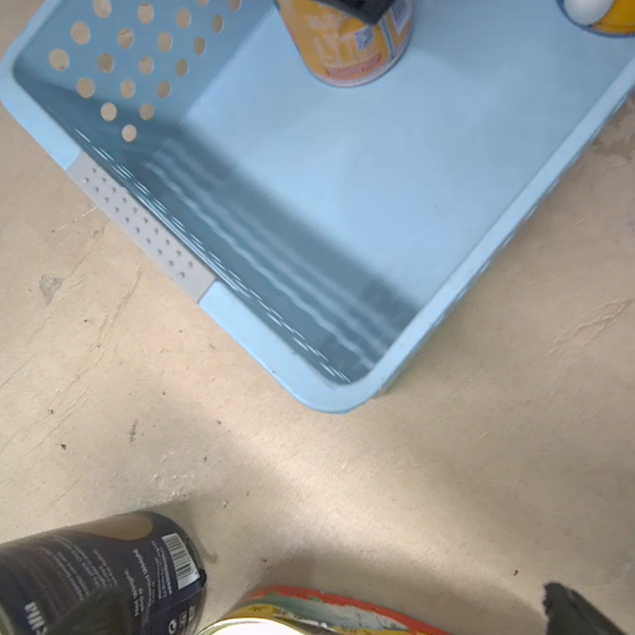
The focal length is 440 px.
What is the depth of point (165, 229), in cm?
16.0
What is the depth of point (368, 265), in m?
0.23
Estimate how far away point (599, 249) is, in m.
0.21
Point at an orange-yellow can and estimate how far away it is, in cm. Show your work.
Location: (351, 49)
Edges: (290, 33), (410, 33)
Size in pixels = 410 - 290 = 120 px
True size ≈ 6.5 cm
Distance from the camera = focal length * true size / size in pixels = 440 * 6.5 / 120 = 23.8 cm
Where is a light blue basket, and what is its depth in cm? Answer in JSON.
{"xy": [324, 210], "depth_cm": 24.1}
